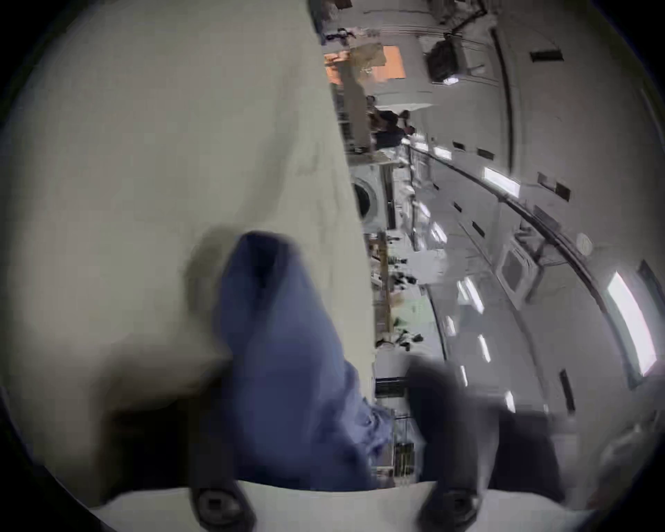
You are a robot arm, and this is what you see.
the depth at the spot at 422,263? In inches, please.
261.4 in.
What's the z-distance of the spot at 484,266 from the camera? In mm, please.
6183 mm.
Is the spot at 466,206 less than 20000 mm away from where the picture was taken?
Yes.
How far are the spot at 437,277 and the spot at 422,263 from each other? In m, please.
0.896 m.
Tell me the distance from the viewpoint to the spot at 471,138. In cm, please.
525.5 cm.
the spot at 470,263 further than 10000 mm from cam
No.
